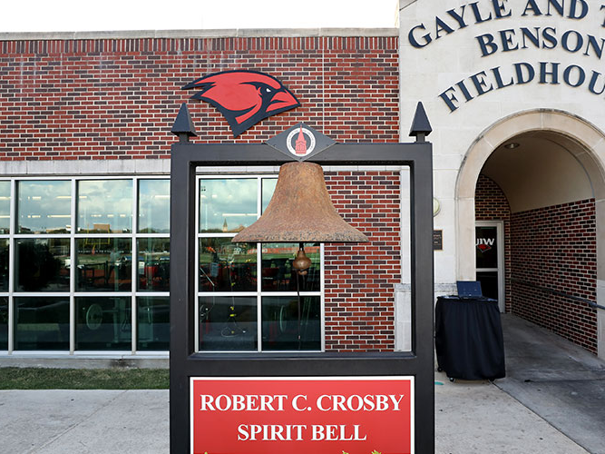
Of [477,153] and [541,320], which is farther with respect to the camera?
[541,320]

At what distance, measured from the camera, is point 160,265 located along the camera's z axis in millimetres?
7609

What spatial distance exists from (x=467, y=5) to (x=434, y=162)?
2483 mm

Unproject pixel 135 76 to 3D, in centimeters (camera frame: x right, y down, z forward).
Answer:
(-256, -232, 760)

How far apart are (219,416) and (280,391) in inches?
16.0

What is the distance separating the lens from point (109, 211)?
7.72 metres

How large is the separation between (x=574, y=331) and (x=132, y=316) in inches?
287

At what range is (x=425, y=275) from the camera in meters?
2.99

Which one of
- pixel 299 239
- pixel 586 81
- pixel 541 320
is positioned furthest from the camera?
pixel 541 320

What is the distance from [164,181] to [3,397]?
3521 millimetres

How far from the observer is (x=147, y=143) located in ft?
24.8

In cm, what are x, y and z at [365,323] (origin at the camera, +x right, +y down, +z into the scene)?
(96, 145, 715)

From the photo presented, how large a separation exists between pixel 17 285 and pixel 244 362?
631 centimetres

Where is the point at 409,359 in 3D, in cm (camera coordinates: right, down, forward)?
(66, 82, 292)

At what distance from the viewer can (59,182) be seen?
7.80 metres

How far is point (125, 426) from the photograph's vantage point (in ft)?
16.5

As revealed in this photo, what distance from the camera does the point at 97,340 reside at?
7677 mm

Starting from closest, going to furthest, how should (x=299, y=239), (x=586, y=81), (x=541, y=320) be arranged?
(x=299, y=239), (x=586, y=81), (x=541, y=320)

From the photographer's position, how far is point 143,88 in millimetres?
7588

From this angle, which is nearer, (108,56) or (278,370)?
(278,370)

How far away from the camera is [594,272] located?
735 centimetres

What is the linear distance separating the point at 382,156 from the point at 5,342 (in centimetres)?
737

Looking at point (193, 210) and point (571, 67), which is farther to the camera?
point (571, 67)
